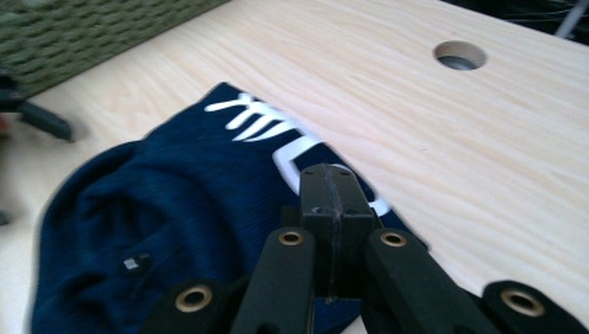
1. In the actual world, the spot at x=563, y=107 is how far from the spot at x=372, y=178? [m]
approx 0.174 m
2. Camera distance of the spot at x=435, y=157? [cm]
Maybe 23.2 cm.
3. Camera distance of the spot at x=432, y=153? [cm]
23.4 cm from the camera.
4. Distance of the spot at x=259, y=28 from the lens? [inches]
It's 13.9 in away.
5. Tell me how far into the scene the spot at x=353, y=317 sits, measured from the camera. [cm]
The camera is 16.9 cm from the spot at x=353, y=317.
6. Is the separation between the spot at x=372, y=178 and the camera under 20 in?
Yes
